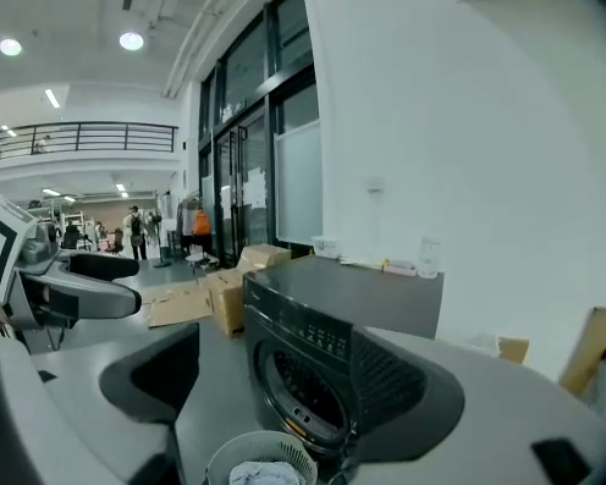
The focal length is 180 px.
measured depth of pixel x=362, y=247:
117 cm
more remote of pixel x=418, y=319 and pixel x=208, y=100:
pixel x=208, y=100
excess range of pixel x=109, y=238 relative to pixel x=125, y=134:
103 cm
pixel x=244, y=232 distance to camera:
266 cm
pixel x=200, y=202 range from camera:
314 cm
